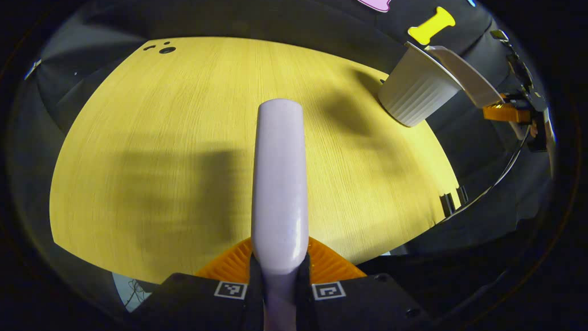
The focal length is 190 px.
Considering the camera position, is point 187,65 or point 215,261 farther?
point 187,65

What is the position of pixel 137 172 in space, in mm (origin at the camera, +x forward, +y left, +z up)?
(187, 219, -15)

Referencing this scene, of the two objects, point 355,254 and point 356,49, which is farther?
point 356,49

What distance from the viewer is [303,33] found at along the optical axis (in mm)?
492

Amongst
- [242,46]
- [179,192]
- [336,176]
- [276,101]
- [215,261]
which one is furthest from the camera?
[242,46]

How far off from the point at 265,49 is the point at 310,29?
0.664 feet

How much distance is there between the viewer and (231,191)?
0.233m

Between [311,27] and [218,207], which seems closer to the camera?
[218,207]

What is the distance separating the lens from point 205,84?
0.307m

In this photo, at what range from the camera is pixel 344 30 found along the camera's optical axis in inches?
18.84

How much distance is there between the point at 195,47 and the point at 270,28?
269 mm

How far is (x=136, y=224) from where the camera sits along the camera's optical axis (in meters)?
0.157

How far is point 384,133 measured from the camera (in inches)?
16.72

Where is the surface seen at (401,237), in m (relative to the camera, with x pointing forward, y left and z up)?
(0.290, -0.215, -0.162)

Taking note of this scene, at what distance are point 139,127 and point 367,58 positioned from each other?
2.804 feet

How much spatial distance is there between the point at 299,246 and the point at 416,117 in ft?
1.851

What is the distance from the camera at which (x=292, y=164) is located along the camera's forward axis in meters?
0.123

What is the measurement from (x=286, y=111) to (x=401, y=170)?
14.08 inches

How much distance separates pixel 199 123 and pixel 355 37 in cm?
67.7

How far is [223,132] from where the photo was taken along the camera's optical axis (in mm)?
271

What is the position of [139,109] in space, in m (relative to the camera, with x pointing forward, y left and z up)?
(0.228, 0.281, 0.114)

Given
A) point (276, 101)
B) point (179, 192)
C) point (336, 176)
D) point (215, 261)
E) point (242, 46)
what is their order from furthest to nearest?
1. point (242, 46)
2. point (336, 176)
3. point (179, 192)
4. point (276, 101)
5. point (215, 261)

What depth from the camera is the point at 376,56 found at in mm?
608
